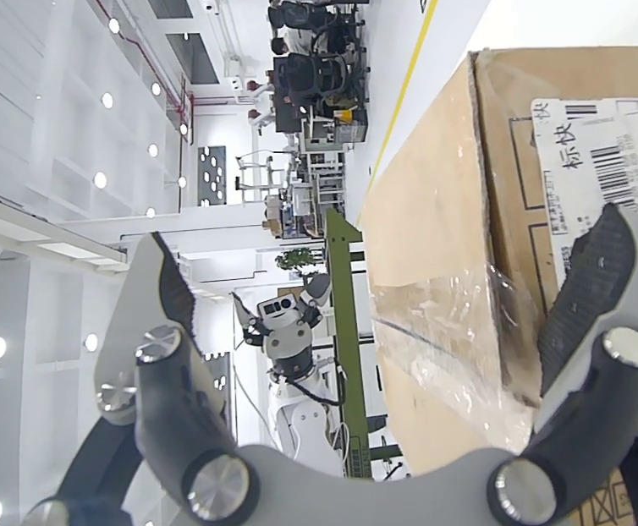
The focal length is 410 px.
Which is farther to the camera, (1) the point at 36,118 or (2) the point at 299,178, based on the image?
(2) the point at 299,178

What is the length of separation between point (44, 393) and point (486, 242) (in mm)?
5709

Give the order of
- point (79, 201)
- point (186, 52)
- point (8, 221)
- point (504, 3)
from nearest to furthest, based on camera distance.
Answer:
point (504, 3), point (8, 221), point (79, 201), point (186, 52)

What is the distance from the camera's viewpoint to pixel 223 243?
20.589 ft

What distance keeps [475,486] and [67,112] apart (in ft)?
20.578

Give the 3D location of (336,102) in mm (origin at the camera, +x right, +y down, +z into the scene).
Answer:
(155, -1803, 4409)

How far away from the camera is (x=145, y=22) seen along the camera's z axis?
246.10 inches

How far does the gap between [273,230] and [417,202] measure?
592.6 centimetres

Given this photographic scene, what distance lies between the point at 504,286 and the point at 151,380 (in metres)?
0.102

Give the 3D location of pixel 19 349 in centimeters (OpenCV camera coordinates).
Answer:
(-302.6, 86.3, 459.6)

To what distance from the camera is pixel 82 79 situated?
538.6 centimetres

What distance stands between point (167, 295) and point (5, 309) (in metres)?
5.587

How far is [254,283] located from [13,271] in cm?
307.7

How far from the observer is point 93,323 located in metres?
5.702

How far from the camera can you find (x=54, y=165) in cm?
507.4

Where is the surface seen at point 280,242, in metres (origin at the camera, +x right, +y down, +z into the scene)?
(-0.582, -0.316, 6.123)

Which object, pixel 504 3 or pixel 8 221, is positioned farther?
pixel 8 221

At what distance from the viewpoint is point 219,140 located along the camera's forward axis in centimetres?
698.2

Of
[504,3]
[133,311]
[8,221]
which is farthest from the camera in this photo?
[8,221]

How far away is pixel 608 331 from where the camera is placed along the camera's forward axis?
2.54 inches

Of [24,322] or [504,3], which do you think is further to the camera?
[24,322]

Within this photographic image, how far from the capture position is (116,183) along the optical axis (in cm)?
612.5

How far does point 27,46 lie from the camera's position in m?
4.367
